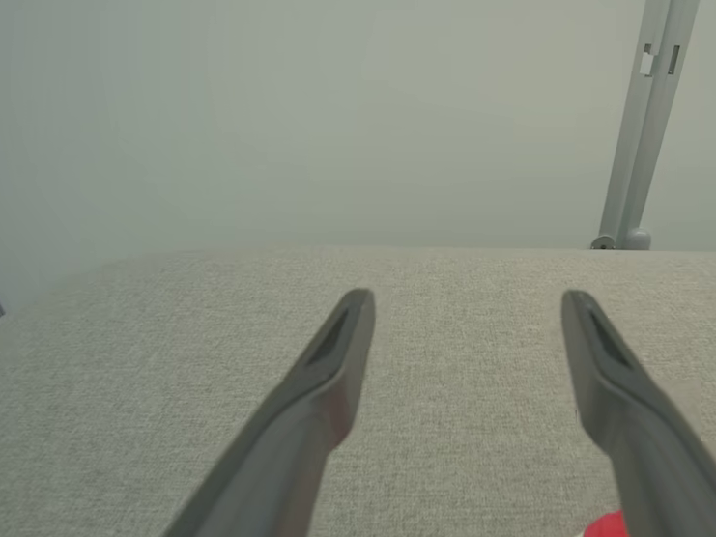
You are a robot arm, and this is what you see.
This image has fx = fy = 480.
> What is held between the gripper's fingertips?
Nothing
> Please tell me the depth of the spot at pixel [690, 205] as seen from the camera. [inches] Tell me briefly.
24.3 inches from the camera.
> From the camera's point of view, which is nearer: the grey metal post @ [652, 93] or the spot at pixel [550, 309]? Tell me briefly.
The spot at pixel [550, 309], I think.
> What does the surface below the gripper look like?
Grey, speckled and fabric-like
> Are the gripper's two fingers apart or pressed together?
Apart
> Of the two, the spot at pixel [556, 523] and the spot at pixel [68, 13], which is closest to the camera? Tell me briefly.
Closer: the spot at pixel [556, 523]
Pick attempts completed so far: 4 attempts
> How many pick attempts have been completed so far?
So far, 4 attempts have been completed.
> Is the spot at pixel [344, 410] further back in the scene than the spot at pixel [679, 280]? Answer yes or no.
no
